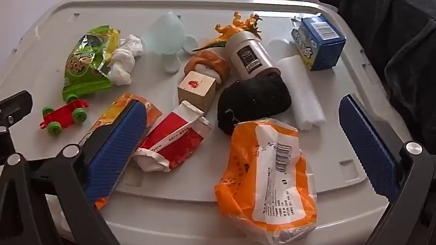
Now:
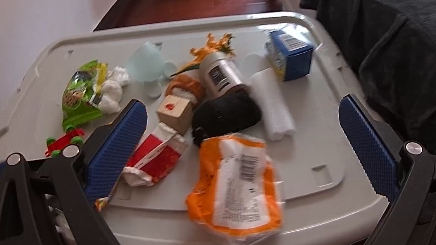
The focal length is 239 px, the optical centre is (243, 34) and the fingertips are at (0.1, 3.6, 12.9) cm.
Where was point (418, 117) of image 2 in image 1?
out of view
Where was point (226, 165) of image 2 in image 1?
[264, 153]
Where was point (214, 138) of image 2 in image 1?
[250, 122]
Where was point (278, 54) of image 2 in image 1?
[309, 42]
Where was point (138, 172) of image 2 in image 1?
[156, 155]
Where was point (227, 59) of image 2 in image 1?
[256, 40]
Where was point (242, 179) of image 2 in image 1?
[276, 170]
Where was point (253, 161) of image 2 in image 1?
[287, 150]
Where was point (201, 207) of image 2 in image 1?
[236, 199]
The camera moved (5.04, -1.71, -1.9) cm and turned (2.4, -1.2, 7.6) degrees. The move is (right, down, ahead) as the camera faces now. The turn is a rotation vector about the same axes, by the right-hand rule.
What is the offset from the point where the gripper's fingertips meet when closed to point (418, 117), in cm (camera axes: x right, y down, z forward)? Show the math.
Same point in image 1: out of view, so can't triangulate
Depth ≈ 22.3 cm
Right of the camera ≈ 21.8 cm
Down from the camera ≈ 10.3 cm
From the fingertips = (right, down, depth) − fingertips = (21.8, 10.3, 22.3) − (0.1, 3.6, 12.9) = (21.7, 6.7, 9.4) cm
Between the fingers? no
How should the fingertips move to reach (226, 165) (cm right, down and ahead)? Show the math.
Same point in image 1: (264, 153)
Lens distortion: too large to triangulate
Depth ≈ 19.5 cm
Right of the camera ≈ -1.5 cm
Down from the camera ≈ 12.0 cm
From the fingertips = (right, down, depth) − fingertips = (-1.5, 12.0, 19.5) − (0.1, 3.6, 12.9) = (-1.6, 8.4, 6.6) cm
Between the fingers? no
